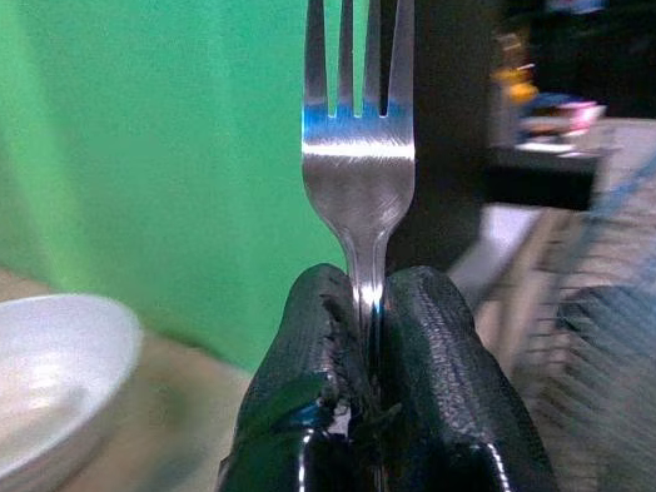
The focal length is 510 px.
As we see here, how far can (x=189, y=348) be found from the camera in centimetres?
33.6

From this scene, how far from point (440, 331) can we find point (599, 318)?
188 mm

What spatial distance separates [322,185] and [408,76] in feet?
0.104

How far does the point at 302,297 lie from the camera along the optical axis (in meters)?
0.085

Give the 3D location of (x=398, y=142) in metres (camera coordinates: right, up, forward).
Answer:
(0.016, 0.023, 0.112)

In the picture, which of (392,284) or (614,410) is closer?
(392,284)

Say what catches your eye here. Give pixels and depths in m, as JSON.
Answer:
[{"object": "silver fork", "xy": [357, 157], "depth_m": 0.111}]

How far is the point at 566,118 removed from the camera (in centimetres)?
94.1

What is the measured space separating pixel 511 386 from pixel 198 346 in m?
0.301

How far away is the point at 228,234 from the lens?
0.281m

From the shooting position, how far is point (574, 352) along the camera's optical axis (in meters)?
0.234

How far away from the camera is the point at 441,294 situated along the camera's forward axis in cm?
8.4

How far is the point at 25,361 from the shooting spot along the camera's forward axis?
29.9cm

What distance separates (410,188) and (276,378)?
2.31 inches

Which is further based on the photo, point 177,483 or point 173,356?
point 173,356

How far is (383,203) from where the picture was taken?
0.355 ft

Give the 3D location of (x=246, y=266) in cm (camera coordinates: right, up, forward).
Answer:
(-4.6, -1.1, 28.2)

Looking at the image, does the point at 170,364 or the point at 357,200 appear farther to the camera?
the point at 170,364
